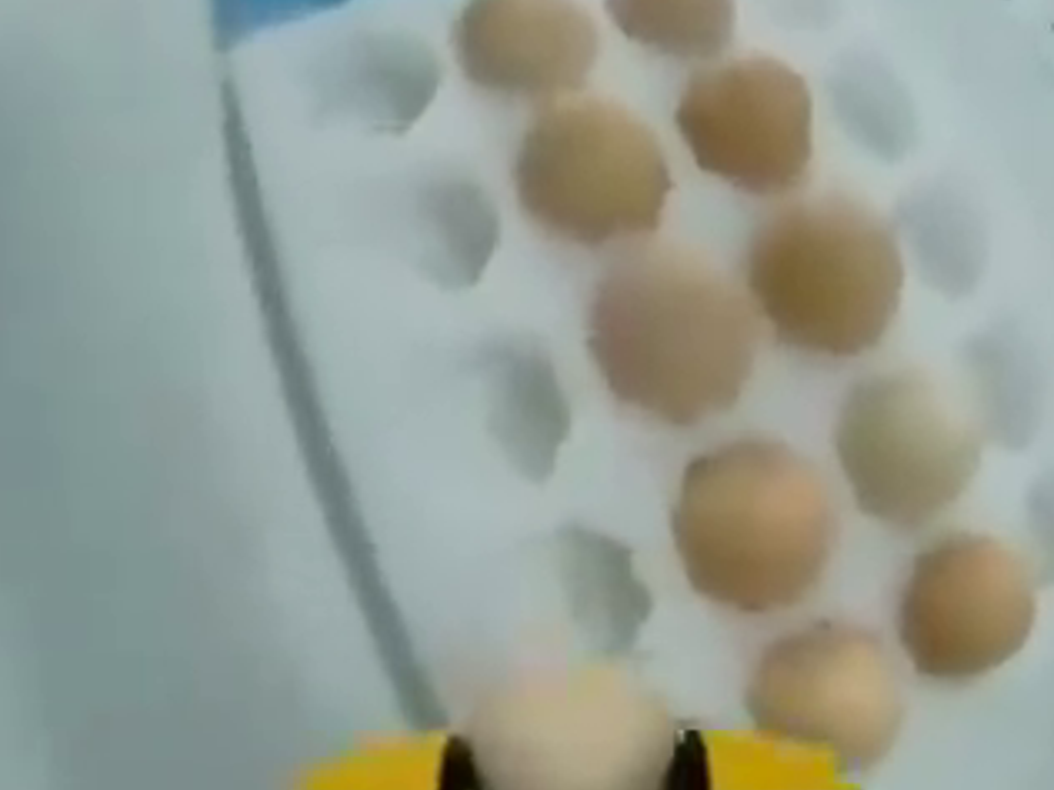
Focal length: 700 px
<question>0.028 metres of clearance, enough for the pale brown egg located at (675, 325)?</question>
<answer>No</answer>
